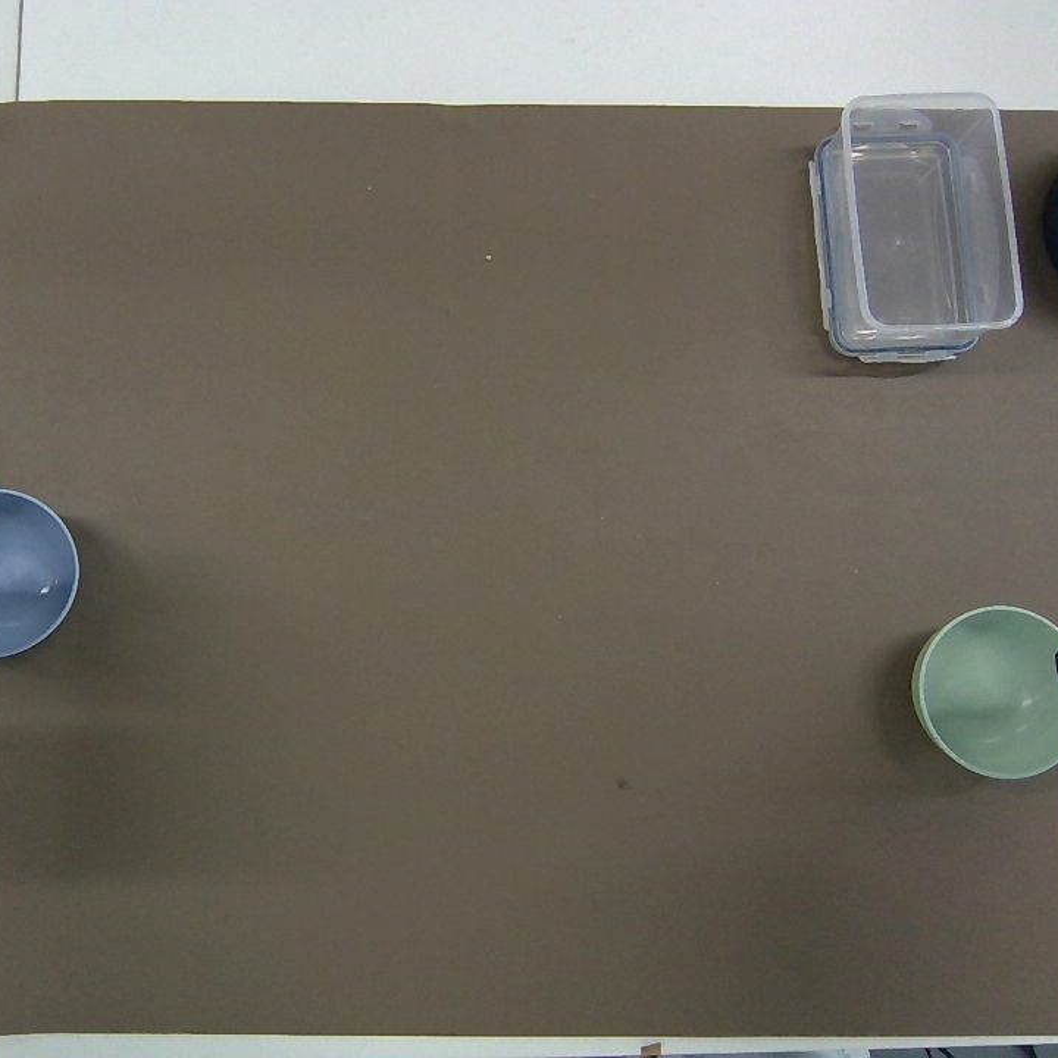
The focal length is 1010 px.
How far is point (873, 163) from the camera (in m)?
0.886
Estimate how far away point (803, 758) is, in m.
0.838
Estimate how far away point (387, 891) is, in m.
0.824
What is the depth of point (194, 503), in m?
0.867
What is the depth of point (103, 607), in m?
0.851
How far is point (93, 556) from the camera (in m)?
0.852
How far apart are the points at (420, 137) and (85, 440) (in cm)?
39.8
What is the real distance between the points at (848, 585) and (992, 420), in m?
0.196
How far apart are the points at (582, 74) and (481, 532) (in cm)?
42.8
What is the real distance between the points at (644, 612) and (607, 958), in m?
0.283
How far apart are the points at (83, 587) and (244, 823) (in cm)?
23.7
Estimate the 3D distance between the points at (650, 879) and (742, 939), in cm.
8.8
